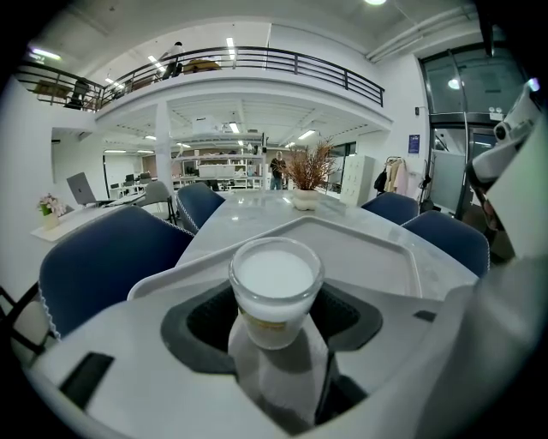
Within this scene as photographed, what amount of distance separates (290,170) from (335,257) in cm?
32.8

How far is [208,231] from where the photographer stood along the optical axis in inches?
12.49

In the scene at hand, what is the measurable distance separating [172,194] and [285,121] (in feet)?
12.760

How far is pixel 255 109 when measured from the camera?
289.3cm

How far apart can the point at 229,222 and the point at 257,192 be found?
1.640 ft

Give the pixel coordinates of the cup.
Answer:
(274, 286)

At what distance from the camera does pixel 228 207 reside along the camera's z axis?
522 millimetres

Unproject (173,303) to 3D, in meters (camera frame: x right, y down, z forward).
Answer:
(-0.118, 0.101, 0.111)

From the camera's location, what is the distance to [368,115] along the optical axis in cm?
221.8

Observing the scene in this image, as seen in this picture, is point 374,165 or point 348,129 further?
point 348,129

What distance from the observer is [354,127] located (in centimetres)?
341.1

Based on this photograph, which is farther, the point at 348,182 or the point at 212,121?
the point at 348,182

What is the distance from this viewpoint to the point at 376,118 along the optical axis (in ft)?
7.430

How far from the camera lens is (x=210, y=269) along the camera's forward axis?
170 mm

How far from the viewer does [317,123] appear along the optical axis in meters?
3.670

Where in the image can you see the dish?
[378,249]

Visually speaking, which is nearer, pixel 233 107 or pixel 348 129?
pixel 233 107

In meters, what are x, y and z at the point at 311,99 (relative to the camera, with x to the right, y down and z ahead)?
(0.723, -2.327, 1.979)

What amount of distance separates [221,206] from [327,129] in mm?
5133
